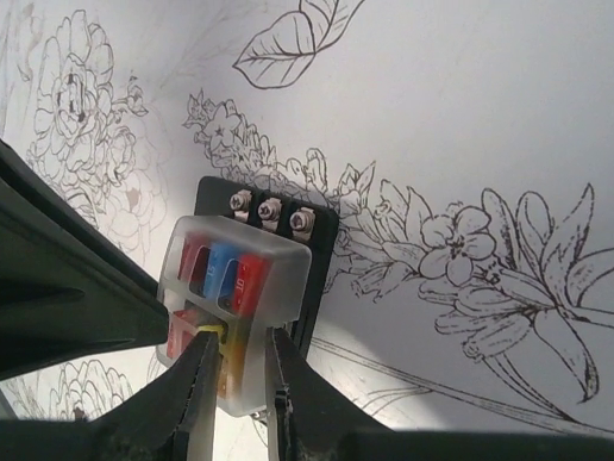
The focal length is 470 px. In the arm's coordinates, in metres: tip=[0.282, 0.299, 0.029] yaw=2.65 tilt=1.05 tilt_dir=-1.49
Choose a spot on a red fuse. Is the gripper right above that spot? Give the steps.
Red fuse: pixel (252, 268)
Going straight down, the gripper lands at: (233, 339)
Gap right in the image ≈ 0.006 m
Gap up in the image ≈ 0.023 m
Image right, in the arm's axes = (cos(yaw), sin(yaw)) = (cos(2.65), sin(2.65)) = (-0.882, 0.472)
Image up, in the arm's axes = (-sin(yaw), cos(yaw)) = (-0.472, -0.882)
Move = gap right · image right + gap up · image up = 0.006 · (-0.882, 0.472) + 0.023 · (-0.472, -0.882) = (-0.016, -0.017) m
New position = tip + move = (0.282, 0.299) + (-0.016, -0.017) = (0.266, 0.282) m
Length of the move = √((-0.016)² + (-0.017)²) = 0.023 m
Lined up (within 0.02 m)? 0.023 ≥ 0.02, so no
